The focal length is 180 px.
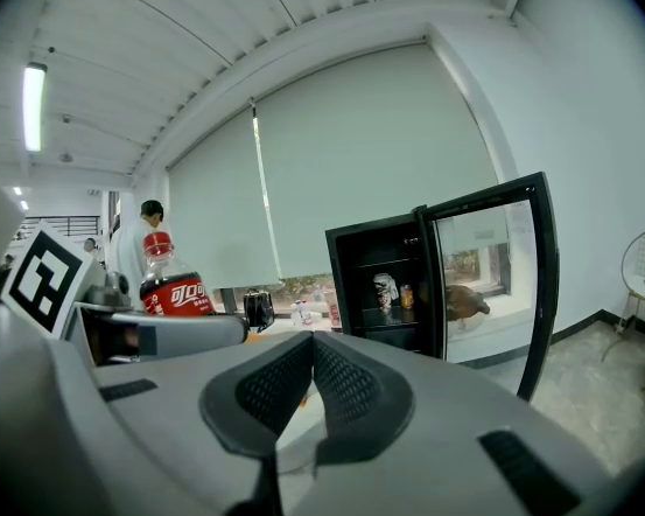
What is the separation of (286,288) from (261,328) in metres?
0.41

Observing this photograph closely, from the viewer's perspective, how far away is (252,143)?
4.484ft

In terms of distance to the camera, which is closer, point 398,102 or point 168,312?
point 168,312

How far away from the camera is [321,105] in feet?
3.69

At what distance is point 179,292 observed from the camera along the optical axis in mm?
117

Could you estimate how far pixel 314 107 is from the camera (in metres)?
1.15

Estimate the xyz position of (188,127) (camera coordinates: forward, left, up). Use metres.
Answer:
(1.416, 1.544, 1.486)

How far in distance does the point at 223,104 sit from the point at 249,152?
26.89 inches

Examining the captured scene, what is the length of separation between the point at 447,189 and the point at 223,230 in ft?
6.26

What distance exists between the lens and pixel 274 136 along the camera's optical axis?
1.29m

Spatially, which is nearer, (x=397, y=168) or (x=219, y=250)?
(x=397, y=168)

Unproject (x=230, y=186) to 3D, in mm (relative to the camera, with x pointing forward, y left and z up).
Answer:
(1499, 889, 688)

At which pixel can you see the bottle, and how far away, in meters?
[175,292], 0.115 meters

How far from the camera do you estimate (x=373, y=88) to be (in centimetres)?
98.6

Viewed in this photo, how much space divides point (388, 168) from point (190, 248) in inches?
87.58

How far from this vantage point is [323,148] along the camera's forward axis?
1.17m

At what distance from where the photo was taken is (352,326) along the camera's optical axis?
72.7 centimetres

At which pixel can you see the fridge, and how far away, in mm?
(383, 287), 861 mm

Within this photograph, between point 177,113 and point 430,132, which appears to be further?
point 177,113
